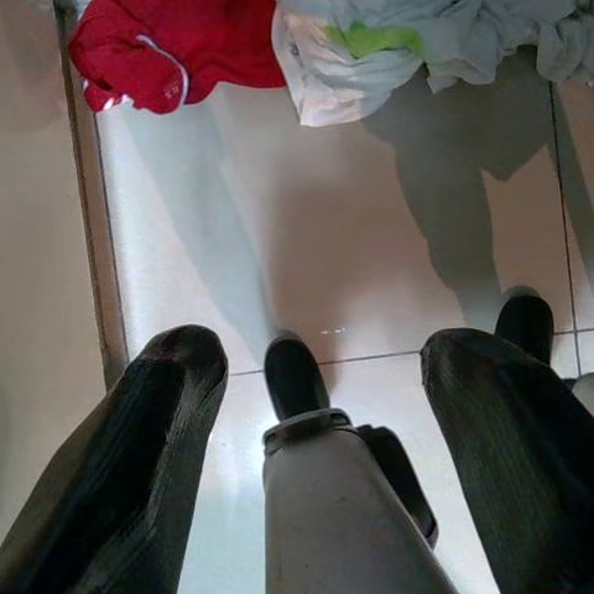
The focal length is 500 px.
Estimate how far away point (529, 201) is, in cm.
60.6
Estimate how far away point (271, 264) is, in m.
0.619
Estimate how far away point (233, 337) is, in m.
0.628
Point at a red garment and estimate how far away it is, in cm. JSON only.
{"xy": [161, 55], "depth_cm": 52.2}
